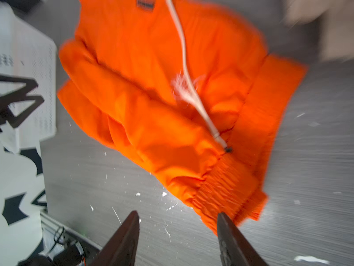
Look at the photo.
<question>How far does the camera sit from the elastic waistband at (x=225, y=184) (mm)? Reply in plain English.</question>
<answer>Relative to the camera, the elastic waistband at (x=225, y=184) sits at a depth of 167 millimetres.</answer>
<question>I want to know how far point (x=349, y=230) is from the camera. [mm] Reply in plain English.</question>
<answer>From the lens, point (x=349, y=230) is about 171 millimetres away.</answer>
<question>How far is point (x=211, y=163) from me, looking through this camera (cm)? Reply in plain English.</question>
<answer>Along the camera's viewing axis, point (x=211, y=163) is 18.2 centimetres out.</answer>
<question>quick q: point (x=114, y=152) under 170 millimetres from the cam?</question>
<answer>no</answer>
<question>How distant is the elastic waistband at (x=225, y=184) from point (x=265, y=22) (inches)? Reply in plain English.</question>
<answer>The segment joining point (x=265, y=22) and the elastic waistband at (x=225, y=184) has a length of 8.1 inches.</answer>
